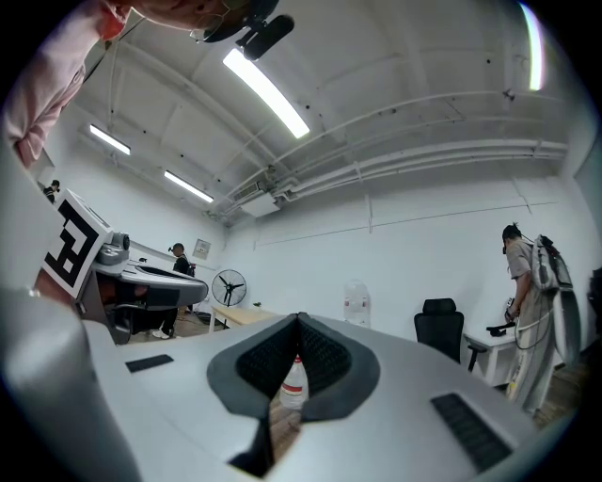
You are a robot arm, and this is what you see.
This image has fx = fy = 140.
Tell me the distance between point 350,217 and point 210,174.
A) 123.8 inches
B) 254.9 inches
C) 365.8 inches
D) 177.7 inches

A)

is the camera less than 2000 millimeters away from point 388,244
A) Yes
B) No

A)

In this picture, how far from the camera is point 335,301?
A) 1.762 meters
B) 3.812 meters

A)

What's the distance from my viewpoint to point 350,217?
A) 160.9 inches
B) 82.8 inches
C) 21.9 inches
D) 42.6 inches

B)

